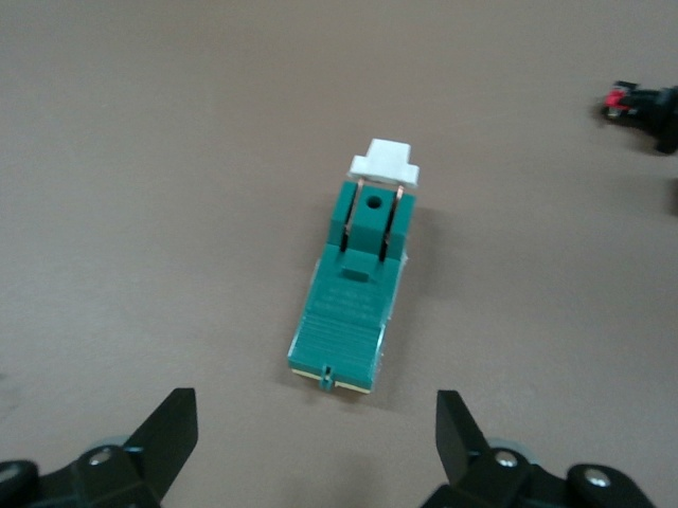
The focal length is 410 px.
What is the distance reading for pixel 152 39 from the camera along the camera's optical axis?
368 mm

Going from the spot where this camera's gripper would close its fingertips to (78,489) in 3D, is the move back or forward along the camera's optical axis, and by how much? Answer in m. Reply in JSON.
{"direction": "back", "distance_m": 0.069}

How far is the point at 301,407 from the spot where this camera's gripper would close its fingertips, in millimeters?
56

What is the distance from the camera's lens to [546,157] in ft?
0.988

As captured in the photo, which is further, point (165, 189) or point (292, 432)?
point (165, 189)

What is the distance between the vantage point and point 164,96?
0.332 m

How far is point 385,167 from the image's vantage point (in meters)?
0.232

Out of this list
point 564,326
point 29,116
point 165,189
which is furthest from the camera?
point 29,116

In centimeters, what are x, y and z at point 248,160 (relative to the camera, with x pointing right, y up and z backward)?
(-6.8, 7.2, -29.9)

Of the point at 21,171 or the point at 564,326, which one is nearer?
the point at 564,326

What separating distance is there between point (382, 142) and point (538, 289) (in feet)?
0.427

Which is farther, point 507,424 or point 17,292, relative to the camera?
point 17,292

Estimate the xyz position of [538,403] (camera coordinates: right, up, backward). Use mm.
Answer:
(105, -78, -217)

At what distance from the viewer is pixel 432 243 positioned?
26.5cm

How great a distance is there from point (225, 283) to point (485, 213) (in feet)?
0.580

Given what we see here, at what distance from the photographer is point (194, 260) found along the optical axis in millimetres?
259

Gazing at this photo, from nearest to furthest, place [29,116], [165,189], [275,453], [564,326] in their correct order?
[275,453], [564,326], [165,189], [29,116]

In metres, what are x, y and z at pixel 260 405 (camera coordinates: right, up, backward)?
(-0.044, -0.078, -0.217)

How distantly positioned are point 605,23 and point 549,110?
0.141m

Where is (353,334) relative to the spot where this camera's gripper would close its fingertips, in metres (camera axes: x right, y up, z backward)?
(0.016, 0.024, -0.041)

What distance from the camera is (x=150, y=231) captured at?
26.9 cm

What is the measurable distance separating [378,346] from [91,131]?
0.908 ft

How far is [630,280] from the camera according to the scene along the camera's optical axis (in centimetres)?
25.2

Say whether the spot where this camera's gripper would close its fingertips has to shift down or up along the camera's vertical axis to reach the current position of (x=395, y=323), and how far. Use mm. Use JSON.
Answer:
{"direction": "up", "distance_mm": 24}

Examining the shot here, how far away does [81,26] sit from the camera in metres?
0.377

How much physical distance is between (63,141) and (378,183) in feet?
0.817

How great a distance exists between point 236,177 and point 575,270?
23.4 cm
